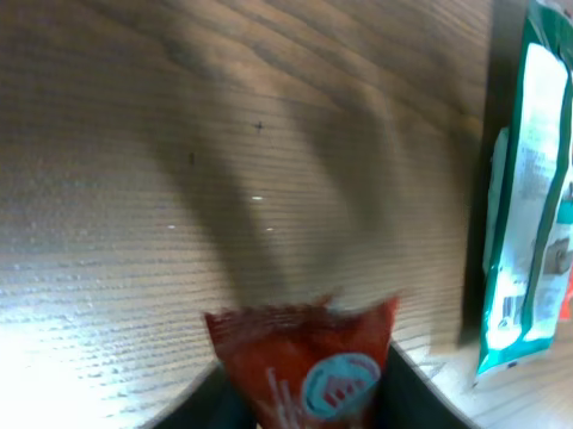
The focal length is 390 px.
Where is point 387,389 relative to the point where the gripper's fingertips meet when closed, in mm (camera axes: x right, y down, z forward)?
(12, -4, -30)

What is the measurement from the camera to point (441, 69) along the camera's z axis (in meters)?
0.276

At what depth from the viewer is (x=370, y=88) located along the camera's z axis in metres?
0.237

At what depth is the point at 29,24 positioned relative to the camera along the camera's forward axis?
140 millimetres

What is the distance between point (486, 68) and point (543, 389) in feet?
1.262

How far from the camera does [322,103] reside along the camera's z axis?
217mm

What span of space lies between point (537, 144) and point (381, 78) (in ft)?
0.482

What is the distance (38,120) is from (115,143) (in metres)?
0.026

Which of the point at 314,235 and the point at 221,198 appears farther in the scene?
the point at 314,235

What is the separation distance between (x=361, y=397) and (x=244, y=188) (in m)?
0.137

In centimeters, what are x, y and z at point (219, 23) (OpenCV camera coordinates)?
(-3.1, -8.8, 17.9)

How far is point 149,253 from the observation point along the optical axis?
171mm

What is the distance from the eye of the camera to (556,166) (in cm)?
30.4

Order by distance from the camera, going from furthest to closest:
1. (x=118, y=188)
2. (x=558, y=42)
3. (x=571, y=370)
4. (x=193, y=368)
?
1. (x=571, y=370)
2. (x=558, y=42)
3. (x=193, y=368)
4. (x=118, y=188)

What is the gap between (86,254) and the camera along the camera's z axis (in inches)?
6.18

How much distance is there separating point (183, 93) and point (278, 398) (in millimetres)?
142

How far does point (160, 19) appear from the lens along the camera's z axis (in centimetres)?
16.5

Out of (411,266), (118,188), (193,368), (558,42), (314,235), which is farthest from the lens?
(558,42)

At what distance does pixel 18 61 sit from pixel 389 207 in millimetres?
206

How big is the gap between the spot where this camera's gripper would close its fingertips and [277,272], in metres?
0.115

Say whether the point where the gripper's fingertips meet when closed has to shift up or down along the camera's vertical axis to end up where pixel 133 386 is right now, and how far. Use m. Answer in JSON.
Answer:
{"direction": "down", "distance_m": 0.041}

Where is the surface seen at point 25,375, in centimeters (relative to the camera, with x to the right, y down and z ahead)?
(-9.7, 6.0, 14.9)

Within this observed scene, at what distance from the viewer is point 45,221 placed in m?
0.148

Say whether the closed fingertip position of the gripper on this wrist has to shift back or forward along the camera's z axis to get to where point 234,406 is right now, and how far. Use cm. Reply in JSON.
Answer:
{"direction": "back", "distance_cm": 2.9}

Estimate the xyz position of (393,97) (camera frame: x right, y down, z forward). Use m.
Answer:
(0.070, -0.077, 0.249)

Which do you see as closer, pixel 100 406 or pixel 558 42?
pixel 100 406

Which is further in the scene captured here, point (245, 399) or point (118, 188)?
point (118, 188)
